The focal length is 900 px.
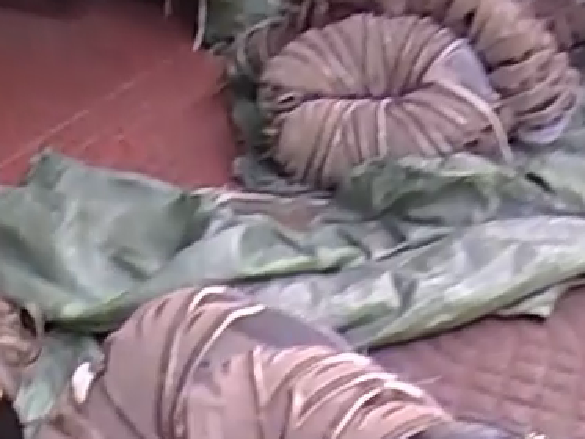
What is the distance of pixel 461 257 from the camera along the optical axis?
1244 mm

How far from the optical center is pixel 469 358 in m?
1.157

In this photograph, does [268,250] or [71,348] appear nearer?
[71,348]

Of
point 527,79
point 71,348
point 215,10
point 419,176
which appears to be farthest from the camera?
point 215,10

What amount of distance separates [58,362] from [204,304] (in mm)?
293

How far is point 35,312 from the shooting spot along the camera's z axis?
104.5 cm

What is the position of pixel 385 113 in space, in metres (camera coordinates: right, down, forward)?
(0.147, -0.169, 1.450)

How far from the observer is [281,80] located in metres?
1.452

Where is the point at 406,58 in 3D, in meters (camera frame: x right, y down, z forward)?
(0.188, -0.264, 1.493)

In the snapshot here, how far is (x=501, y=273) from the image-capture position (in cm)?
121.8

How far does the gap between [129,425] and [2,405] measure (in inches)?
8.09

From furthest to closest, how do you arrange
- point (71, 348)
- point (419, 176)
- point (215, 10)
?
1. point (215, 10)
2. point (419, 176)
3. point (71, 348)

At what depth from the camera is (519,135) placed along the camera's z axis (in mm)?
1579

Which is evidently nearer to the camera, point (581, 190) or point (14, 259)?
point (14, 259)

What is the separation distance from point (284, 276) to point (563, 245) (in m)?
0.418

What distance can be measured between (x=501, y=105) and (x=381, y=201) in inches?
10.77

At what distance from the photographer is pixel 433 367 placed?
3.743 feet

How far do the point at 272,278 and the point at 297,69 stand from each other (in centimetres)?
44.6

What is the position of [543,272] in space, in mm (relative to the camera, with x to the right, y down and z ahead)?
(337, 71, 1235)

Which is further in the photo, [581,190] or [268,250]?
[581,190]

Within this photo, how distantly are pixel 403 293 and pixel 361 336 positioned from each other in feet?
0.323

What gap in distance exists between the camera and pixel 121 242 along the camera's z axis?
128.9cm

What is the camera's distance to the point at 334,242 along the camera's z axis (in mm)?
1385
